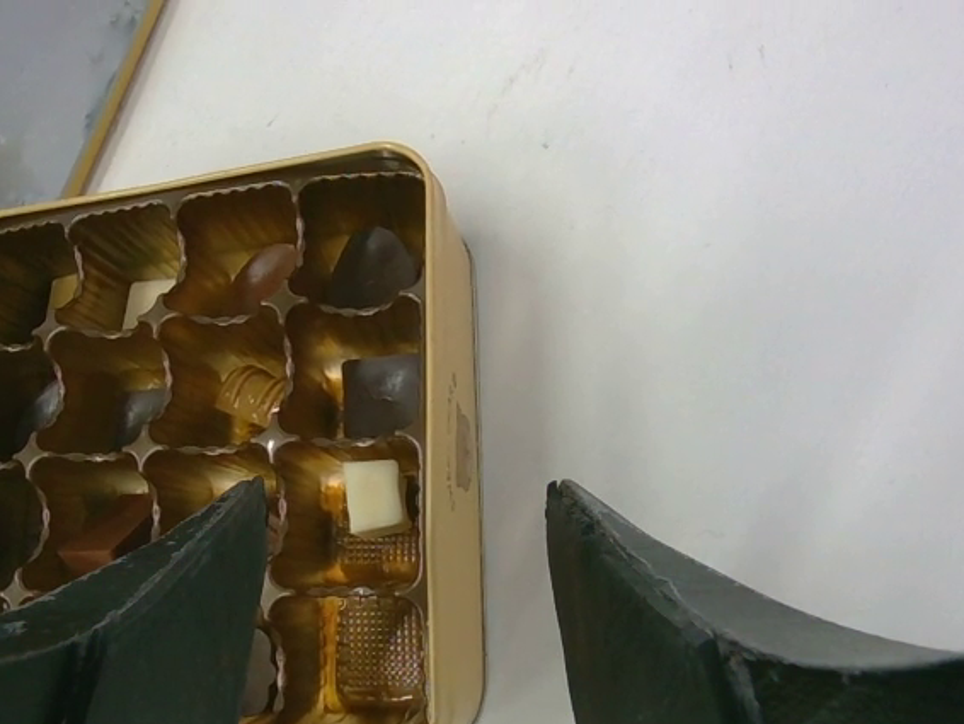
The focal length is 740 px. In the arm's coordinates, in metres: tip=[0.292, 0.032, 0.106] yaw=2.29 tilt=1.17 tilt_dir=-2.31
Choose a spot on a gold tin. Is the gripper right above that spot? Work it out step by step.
Gold tin: pixel (101, 339)
Where the gripper would land: (465, 529)
Offset right in the image ~ -0.119 m
Offset up in the image ~ 0.066 m
Image right, in the arm's axes = (cos(yaw), sin(yaw)) = (cos(2.29), sin(2.29)) = (-0.659, 0.752)
Image up, in the arm's axes = (-sin(yaw), cos(yaw)) = (-0.752, -0.659)
Move = offset right * image right + offset up * image up = -0.119 * (-0.659, 0.752) + 0.066 * (-0.752, -0.659) = (0.029, -0.133) m
Target = tip + move = (0.292, 0.032) + (0.029, -0.133) = (0.321, -0.101) m
Distance to move = sqrt(0.029**2 + (-0.133)**2) = 0.136 m
Lined up (within 0.02 m)? 0.136 >= 0.02, so no
